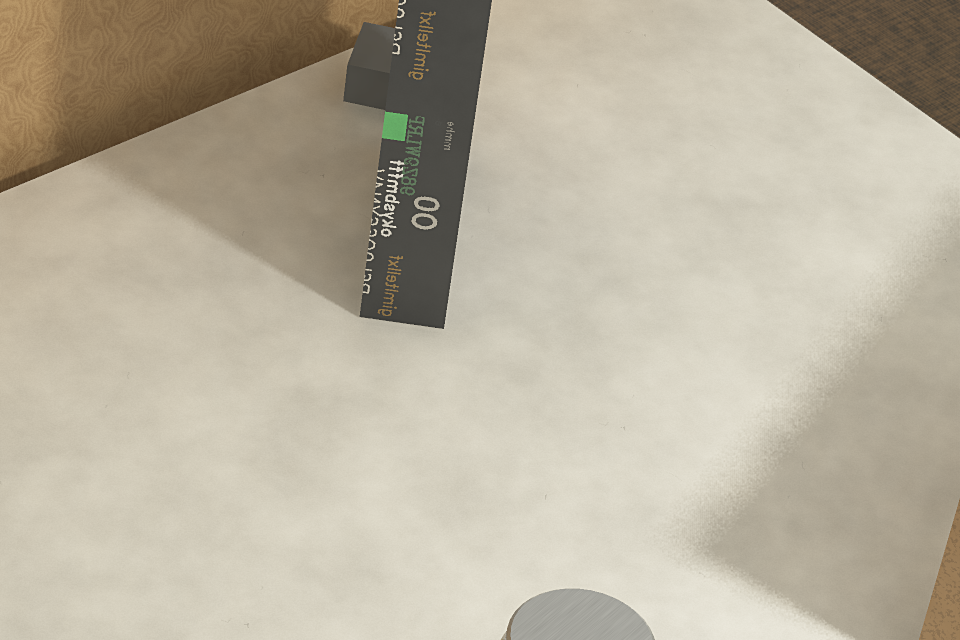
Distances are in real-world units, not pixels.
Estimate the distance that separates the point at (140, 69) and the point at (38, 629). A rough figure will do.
48 cm

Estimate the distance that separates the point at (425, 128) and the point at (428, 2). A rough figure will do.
9 cm

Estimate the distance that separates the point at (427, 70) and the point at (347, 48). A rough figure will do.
38 cm

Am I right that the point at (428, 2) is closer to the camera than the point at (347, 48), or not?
Yep

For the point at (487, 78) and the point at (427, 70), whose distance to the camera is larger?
The point at (487, 78)

